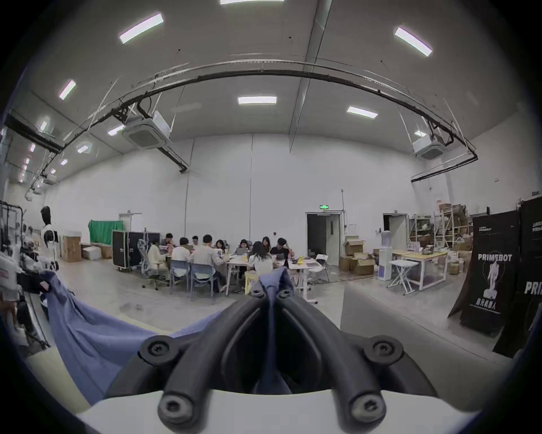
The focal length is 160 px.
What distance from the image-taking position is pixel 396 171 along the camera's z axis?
252.44 inches

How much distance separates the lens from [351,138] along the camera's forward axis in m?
6.22

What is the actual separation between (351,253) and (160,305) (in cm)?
585.7

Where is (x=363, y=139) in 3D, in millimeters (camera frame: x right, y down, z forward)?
(4361, -3666, 6201)

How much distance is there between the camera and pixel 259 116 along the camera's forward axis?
515.2 cm

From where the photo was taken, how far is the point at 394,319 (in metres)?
0.45

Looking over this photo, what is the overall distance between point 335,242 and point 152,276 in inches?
255.58

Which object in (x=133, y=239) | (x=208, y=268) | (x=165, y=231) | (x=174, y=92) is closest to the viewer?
(x=208, y=268)

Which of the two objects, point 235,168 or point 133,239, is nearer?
point 133,239

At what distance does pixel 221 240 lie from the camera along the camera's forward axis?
4.80 meters

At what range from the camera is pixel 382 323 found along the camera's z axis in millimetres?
515

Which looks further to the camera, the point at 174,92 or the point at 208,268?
the point at 174,92

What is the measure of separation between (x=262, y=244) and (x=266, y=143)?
4.90 meters

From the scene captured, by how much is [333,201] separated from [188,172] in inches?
236.53

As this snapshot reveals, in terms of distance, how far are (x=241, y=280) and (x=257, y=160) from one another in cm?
441.7

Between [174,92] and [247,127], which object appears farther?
[247,127]

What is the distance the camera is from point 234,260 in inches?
139.24

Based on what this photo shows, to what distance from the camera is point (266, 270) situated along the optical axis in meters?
2.54

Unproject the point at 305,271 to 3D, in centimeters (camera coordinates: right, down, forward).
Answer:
(62.7, 97.2, 275.6)

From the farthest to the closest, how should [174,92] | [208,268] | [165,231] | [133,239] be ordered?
[165,231] → [133,239] → [174,92] → [208,268]

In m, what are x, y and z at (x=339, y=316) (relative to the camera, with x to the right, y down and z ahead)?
(1.098, 1.583, 2.125)

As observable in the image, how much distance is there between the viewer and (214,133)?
5966 mm

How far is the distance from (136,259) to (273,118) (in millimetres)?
6935
